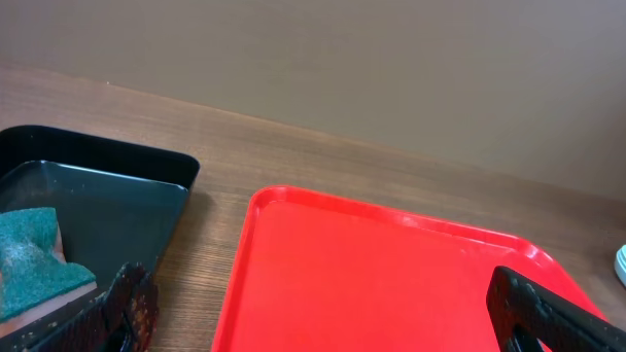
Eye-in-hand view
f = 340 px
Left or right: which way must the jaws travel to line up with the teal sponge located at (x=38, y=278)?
left
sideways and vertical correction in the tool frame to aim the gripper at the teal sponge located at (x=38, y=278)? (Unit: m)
left by 0.181 meters; down by 0.085 meters
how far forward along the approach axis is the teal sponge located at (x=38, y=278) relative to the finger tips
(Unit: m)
0.088 meters
